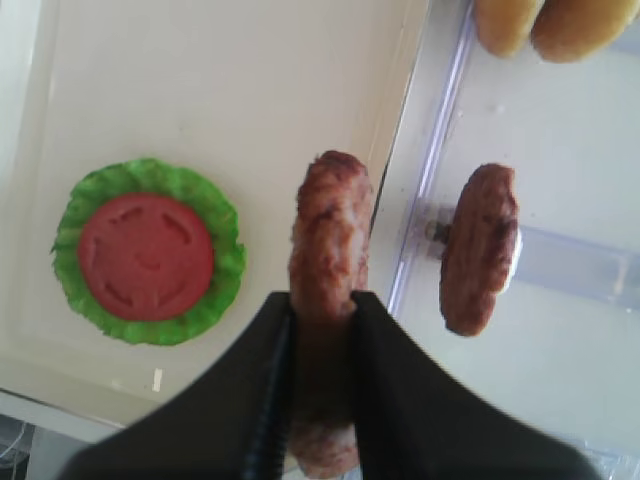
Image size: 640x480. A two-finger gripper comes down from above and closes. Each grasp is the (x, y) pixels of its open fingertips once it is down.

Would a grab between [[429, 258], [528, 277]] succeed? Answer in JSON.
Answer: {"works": true}

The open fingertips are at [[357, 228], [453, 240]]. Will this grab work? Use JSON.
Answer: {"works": false, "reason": "finger_hits_object"}

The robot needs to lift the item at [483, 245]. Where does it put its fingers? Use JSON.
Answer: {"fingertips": [[441, 241], [526, 262]]}

